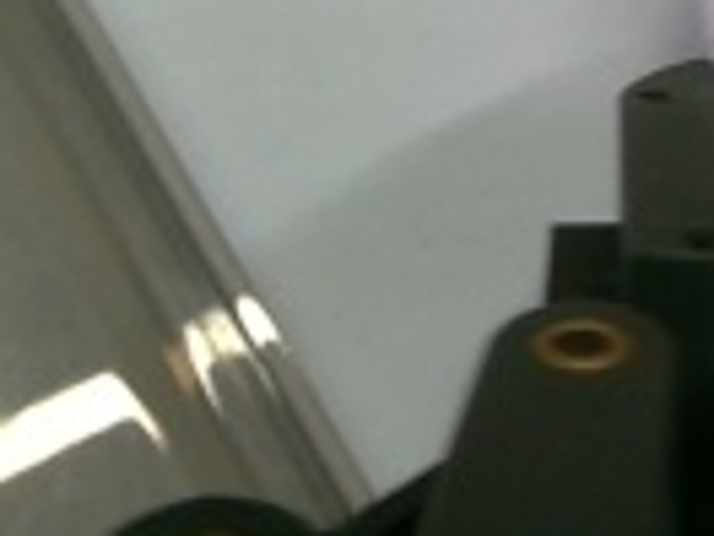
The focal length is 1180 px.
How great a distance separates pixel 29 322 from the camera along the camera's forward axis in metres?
0.108

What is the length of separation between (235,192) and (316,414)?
0.075ft

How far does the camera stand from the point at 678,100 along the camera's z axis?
0.091m

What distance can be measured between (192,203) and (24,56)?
21 mm

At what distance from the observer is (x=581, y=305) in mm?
72

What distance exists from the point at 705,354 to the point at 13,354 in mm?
61

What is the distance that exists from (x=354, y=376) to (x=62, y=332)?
0.081ft

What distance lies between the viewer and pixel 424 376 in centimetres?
11.0

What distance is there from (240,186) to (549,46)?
0.114 ft

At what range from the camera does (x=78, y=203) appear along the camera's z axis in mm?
112

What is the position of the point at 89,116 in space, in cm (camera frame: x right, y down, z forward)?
(-2.4, -1.4, 11.5)

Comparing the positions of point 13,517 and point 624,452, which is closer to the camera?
point 624,452

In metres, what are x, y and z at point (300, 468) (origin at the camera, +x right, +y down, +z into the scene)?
(-0.004, 0.017, 0.105)

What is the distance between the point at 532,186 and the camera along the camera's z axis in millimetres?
117

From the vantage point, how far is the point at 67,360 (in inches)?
4.22

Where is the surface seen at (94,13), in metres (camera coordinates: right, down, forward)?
(-0.025, -0.025, 0.122)

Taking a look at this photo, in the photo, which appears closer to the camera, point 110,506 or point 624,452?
point 624,452

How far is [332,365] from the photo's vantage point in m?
0.110

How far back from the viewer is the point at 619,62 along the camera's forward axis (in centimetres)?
12.2
